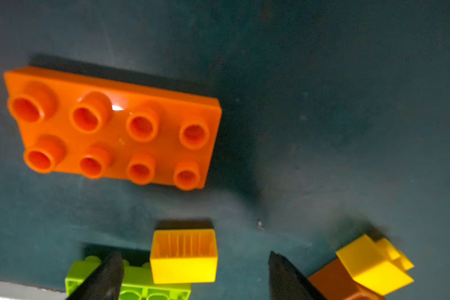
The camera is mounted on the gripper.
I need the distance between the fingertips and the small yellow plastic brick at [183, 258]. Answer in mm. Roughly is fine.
The small yellow plastic brick at [183, 258] is located 13 mm from the end effector's fingertips.

